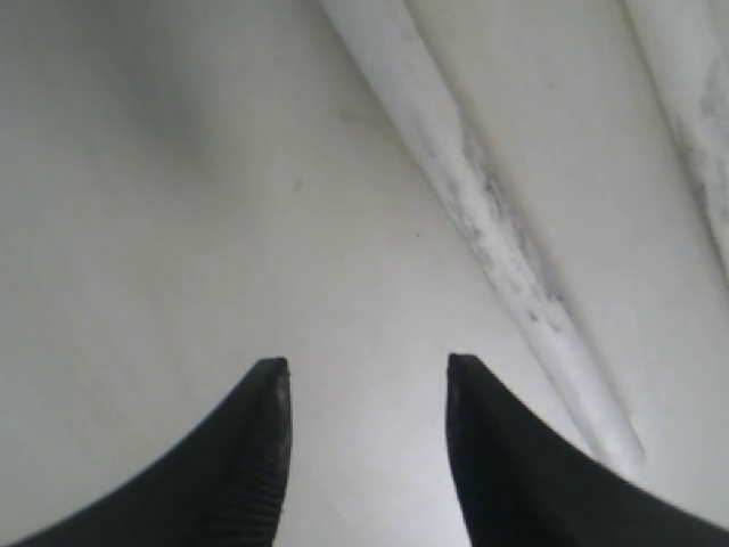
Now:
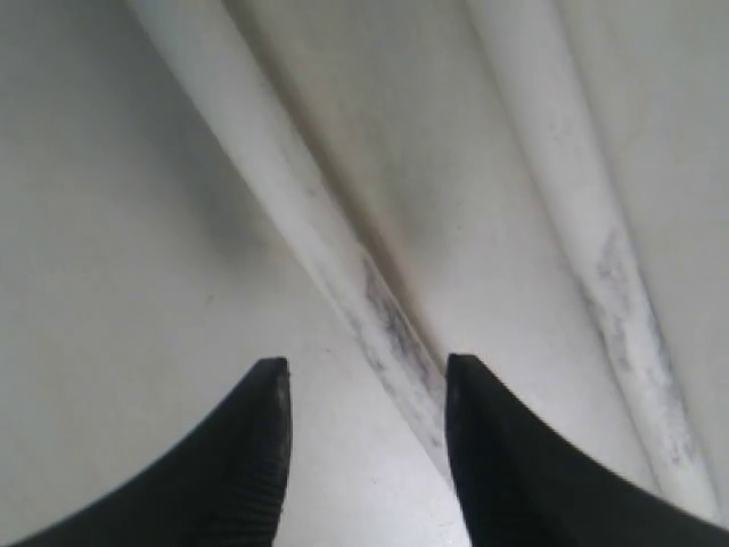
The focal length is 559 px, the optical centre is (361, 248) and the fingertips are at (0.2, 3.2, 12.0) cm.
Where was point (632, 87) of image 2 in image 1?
out of view
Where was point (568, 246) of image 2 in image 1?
[667, 85]
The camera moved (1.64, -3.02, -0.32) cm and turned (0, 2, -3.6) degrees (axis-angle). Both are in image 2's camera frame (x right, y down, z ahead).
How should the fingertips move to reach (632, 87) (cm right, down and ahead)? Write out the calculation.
In image 1: out of view, so can't triangulate
Depth by eye ≈ 11.0 cm
Right of the camera = (x - centre x) * depth / focal length = (632 - 361) * 11.0 / 559 = 5.3 cm
Down from the camera = (y - centre y) * depth / focal length = (87 - 248) * 11.0 / 559 = -3.2 cm
Offset = (right, down, depth) - fingertips = (5.3, -3.2, 11.0) - (0.2, 3.2, 12.0) = (5.1, -6.4, -1.0) cm
Is that point where the fingertips would close? no
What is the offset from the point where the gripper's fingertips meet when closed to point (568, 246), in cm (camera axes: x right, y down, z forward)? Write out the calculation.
In image 1: (667, 85)
Lens distortion: small
Without the rotation = (667, 85) rotated by (0, -2, 3.6) degrees = (651, 107)
Disparity in y = 107 - 246 = -139 px
Pixels from centre = 107 - 248 = -141 px
Depth = (focal length * move down - pixels from centre * move ahead) / disparity = (559 * (-3.02) - (-141) * (-0.32)) / (-139) = (-1688.18 - 45.12) / (-139) = -1733.3 / (-139) = 12.5 cm
Right of the camera = (x - centre x) * depth / focal length = (568 - 361) * 12.5 / 559 = 4.6 cm
Down from the camera = (y - centre y) * depth / focal length = (246 - 248) * 12.5 / 559 = 0.0 cm
Offset = (right, down, depth) - fingertips = (4.6, 0.0, 12.5) - (0.2, 3.2, 12.0) = (4.4, -3.2, 0.5) cm
Is that point where the fingertips would close? no
